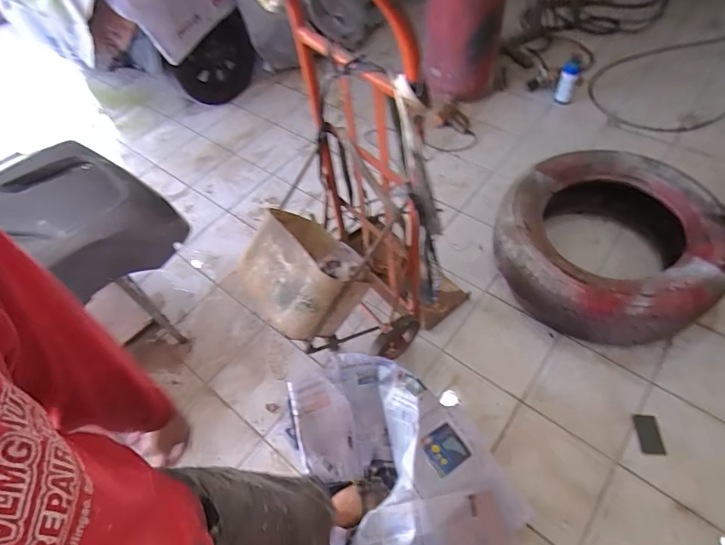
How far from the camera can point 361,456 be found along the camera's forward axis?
1.231m

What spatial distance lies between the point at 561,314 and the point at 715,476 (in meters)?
0.595

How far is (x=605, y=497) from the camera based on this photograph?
1109mm

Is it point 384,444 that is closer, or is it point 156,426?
point 156,426

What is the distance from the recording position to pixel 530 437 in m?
1.197

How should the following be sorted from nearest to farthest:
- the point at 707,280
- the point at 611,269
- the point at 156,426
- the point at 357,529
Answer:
the point at 156,426, the point at 357,529, the point at 707,280, the point at 611,269

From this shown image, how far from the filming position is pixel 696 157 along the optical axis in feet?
6.002

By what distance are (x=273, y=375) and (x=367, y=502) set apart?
1.701 ft

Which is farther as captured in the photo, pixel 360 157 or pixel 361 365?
pixel 361 365

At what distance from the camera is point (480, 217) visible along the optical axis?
1672mm

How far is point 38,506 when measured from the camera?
0.206m

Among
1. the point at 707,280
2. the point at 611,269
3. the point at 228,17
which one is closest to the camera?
the point at 707,280

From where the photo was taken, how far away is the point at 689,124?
1.965 meters

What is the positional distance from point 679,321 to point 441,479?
0.877 m

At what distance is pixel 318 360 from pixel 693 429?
1184mm

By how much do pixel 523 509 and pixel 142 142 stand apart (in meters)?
2.392

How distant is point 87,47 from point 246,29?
76.7 centimetres

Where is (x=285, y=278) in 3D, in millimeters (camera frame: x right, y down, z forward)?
(-203, 17, 1075)

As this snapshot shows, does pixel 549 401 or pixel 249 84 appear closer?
pixel 549 401

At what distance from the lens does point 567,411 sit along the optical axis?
4.078ft

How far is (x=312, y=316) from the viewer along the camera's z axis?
1.052 metres

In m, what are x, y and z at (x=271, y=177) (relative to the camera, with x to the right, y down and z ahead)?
(-0.440, -0.458, 1.974)

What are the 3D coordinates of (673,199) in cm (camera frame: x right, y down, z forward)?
(108.4, -25.3, 138.0)
